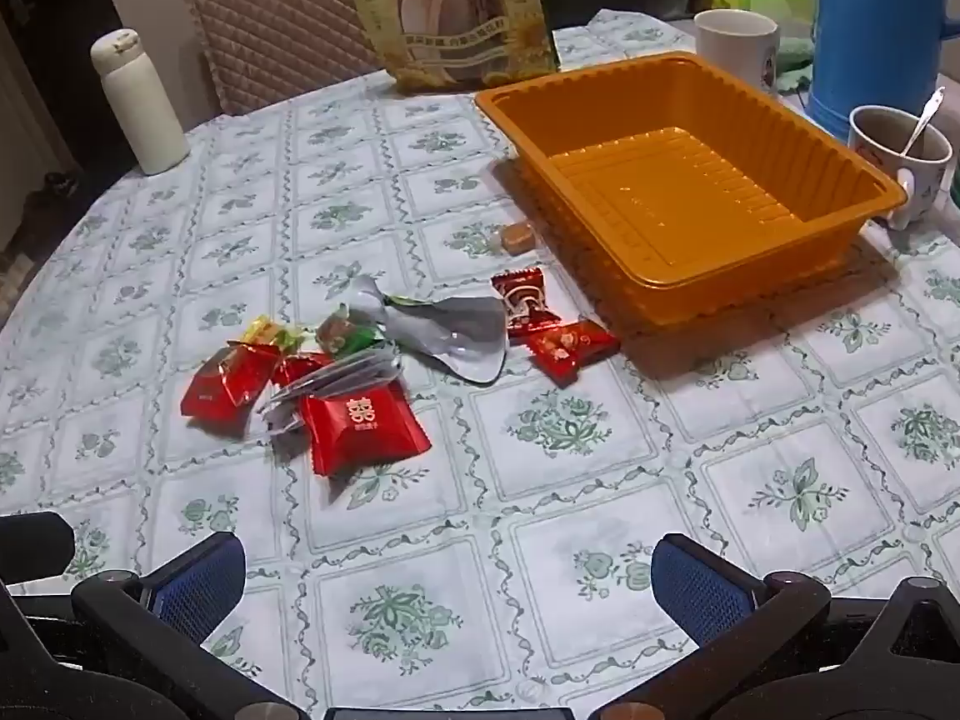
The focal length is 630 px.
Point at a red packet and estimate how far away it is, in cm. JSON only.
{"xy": [368, 427], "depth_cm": 32.2}
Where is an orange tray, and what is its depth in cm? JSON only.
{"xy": [683, 194], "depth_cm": 43.6}
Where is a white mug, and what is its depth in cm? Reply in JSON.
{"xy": [739, 40], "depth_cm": 45.7}
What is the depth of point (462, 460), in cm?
32.5
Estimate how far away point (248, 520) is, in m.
0.326
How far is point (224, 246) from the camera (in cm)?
51.6
